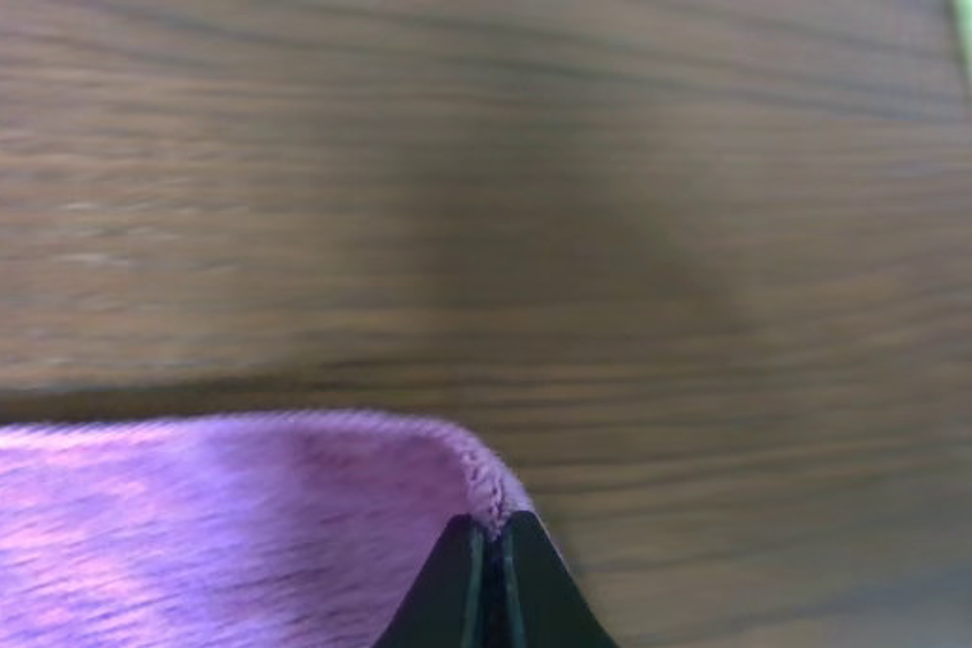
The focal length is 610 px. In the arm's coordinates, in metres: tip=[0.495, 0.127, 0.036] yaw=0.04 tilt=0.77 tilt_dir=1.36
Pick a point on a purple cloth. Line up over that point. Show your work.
Purple cloth: at (185, 547)
Spot straight below the gripper: (439, 551)
Gap right in the picture ≈ -0.052 m
Gap up in the picture ≈ 0.001 m
Picture right, in the arm's axes = (cos(yaw), sin(yaw)) = (cos(0.04), sin(0.04)) = (0.999, 0.040)
Picture up, in the arm's axes = (-sin(yaw), cos(yaw)) = (-0.040, 0.999)
Move = gap right × picture right + gap up × picture up = -0.052 × (0.999, 0.040) + 0.001 × (-0.040, 0.999) = (-0.052, -0.001) m
New position = tip + move = (0.495, 0.127) + (-0.052, -0.001) = (0.443, 0.126) m
Distance to move = √((-0.052)² + (-0.001)²) = 0.052 m
Already lined up (within 0.02 m)? 0.052 ≥ 0.02, so no
